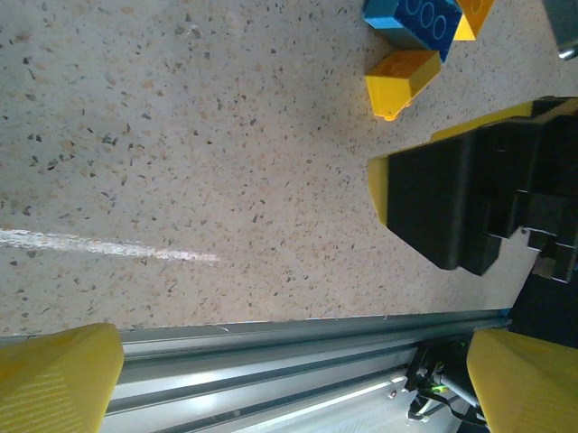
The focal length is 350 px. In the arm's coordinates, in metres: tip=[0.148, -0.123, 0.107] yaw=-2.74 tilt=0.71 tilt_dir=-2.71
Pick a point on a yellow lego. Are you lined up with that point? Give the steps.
Yellow lego: pixel (404, 72)
Going straight down, the gripper lands at: (155, 219)
Error right in the image ≈ 0.144 m
Error up in the image ≈ 0.058 m
Image right, in the arm's axes = (cos(yaw), sin(yaw)) = (cos(-2.74), sin(-2.74)) = (-0.920, -0.391)
Image up, in the arm's axes = (-sin(yaw), cos(yaw)) = (0.391, -0.920)
Move = error right · image right + error up · image up = 0.144 · (-0.920, -0.391) + 0.058 · (0.391, -0.920) = (-0.110, -0.110) m
New position = tip + move = (0.148, -0.123) + (-0.110, -0.110) = (0.038, -0.233) m
Length of the move = √((-0.110)² + (-0.110)²) = 0.156 m
Lined up (within 0.02 m)? 0.156 ≥ 0.02, so no
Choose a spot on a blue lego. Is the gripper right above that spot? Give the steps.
Blue lego: pixel (416, 24)
Going straight down, the gripper lands at: (155, 219)
Error right in the image ≈ 0.155 m
Error up in the image ≈ 0.083 m
Image right, in the arm's axes = (cos(yaw), sin(yaw)) = (cos(-2.74), sin(-2.74)) = (-0.920, -0.391)
Image up, in the arm's axes = (-sin(yaw), cos(yaw)) = (0.391, -0.920)
Move = error right · image right + error up · image up = 0.155 · (-0.920, -0.391) + 0.083 · (0.391, -0.920) = (-0.110, -0.137) m
New position = tip + move = (0.148, -0.123) + (-0.110, -0.137) = (0.038, -0.260) m
Length of the move = √((-0.110)² + (-0.137)²) = 0.176 m
Lined up (within 0.02 m)? 0.176 ≥ 0.02, so no
